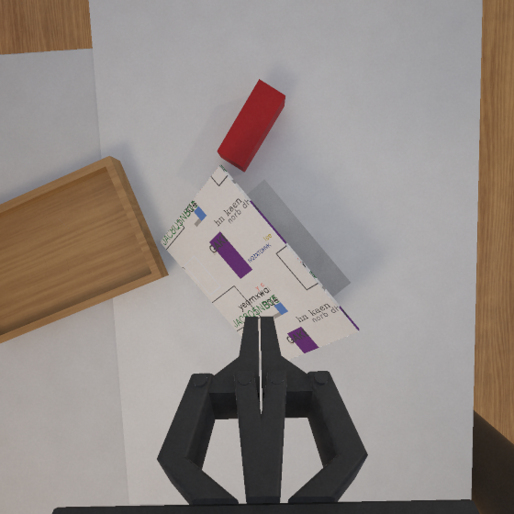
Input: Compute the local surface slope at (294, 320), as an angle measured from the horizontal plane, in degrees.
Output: 32
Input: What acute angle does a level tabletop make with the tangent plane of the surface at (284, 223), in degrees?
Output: 0
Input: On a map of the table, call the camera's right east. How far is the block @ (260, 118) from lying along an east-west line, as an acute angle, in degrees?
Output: 58
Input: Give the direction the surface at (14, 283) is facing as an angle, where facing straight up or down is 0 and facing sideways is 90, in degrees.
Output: 0
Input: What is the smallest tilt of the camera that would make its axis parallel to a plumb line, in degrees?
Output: 5
